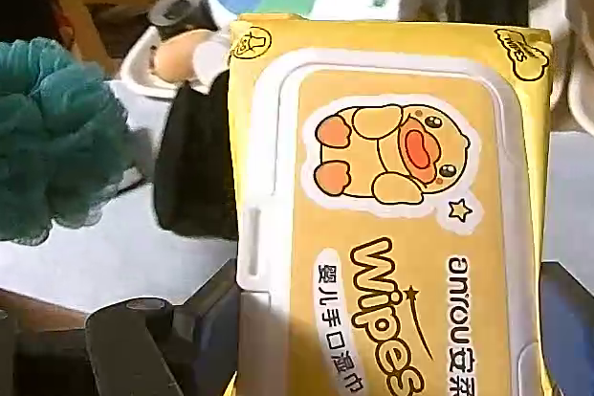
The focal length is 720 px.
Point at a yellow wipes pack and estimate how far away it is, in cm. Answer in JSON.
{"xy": [392, 244], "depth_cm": 11.2}
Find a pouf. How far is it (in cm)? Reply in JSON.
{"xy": [19, 143], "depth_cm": 31.5}
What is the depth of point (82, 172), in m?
0.339
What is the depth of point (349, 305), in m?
0.107
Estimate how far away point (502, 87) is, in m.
0.125
